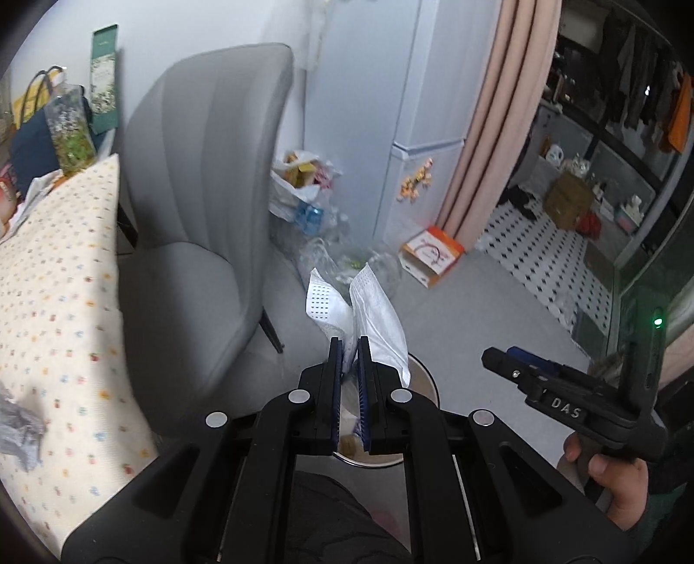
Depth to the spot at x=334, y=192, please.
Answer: 108.9 cm from the camera.
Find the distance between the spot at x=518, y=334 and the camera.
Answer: It's 105.0 cm away.
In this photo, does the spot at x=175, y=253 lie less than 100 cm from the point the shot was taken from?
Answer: yes
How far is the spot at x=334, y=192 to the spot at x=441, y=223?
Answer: approx 56.7 cm
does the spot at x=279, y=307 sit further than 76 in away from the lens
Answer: no
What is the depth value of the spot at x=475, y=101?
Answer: It's 79.3 cm away.
